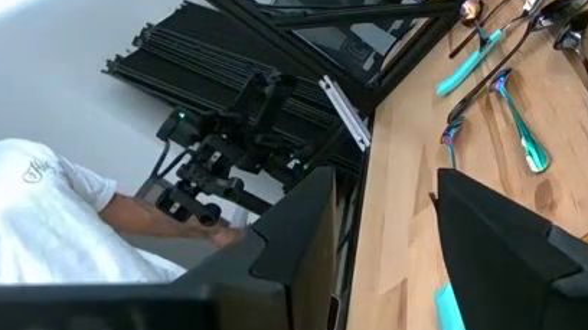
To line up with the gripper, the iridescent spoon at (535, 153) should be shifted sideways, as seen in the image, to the left.
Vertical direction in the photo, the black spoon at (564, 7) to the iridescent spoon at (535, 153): down.
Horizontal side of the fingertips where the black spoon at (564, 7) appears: right
